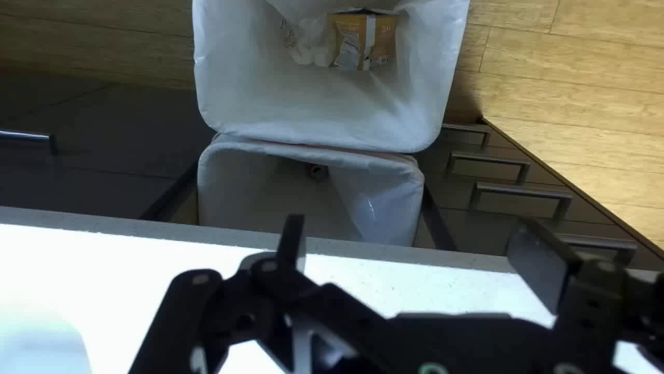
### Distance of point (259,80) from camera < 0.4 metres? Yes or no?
no

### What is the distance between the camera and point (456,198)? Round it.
about 0.67 metres

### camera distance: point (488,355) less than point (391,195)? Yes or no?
yes

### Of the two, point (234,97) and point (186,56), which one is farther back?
point (186,56)

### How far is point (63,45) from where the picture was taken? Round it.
about 1.18 metres

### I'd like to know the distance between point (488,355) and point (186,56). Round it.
about 1.29 metres

